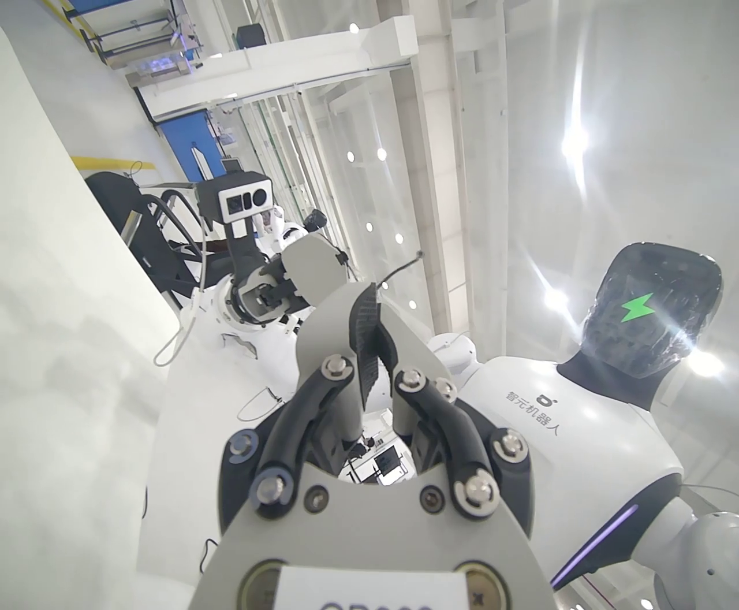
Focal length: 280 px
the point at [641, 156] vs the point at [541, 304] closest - The point at [641, 156]
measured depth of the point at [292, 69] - 3.97m
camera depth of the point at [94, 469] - 0.24m
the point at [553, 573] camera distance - 0.29m
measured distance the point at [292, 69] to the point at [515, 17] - 3.07m
